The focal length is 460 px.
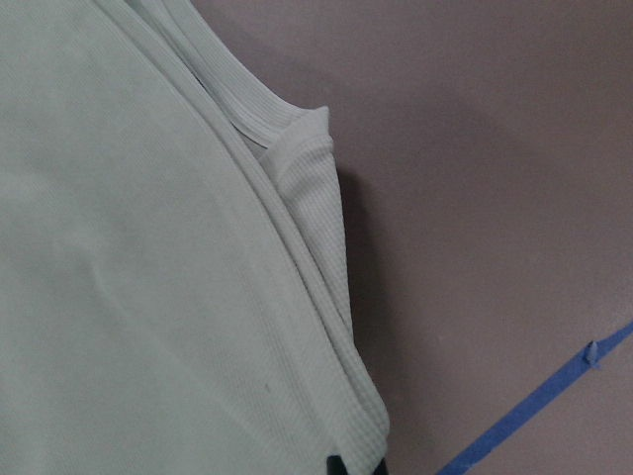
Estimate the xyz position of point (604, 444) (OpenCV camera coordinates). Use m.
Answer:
(0.152, 0.111, 0.241)

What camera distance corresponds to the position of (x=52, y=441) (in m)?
0.285

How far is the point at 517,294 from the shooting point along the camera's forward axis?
0.804 feet

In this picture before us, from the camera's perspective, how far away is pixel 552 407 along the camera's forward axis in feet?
0.802

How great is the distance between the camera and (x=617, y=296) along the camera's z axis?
0.237 metres

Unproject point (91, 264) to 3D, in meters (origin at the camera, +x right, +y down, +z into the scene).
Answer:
(-0.137, 0.017, 0.276)

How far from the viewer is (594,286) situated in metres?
0.239

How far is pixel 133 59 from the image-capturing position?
10.61 inches

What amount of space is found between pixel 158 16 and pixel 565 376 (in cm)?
30.5

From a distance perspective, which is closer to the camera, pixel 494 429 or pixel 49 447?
pixel 494 429

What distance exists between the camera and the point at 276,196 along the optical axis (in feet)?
0.728

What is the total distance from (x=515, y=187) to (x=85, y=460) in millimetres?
300

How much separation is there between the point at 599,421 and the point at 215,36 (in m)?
0.300

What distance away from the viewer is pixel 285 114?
0.259 meters

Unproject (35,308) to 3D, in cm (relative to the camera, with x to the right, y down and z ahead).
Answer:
(-17.7, 4.5, 28.6)

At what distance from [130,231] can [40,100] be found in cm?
10.1

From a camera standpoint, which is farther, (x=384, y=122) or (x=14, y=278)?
(x=14, y=278)

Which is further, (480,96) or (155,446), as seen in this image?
(155,446)

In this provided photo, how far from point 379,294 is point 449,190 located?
6.9cm

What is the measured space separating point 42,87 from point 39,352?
0.540 feet

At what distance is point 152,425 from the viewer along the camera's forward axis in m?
0.270
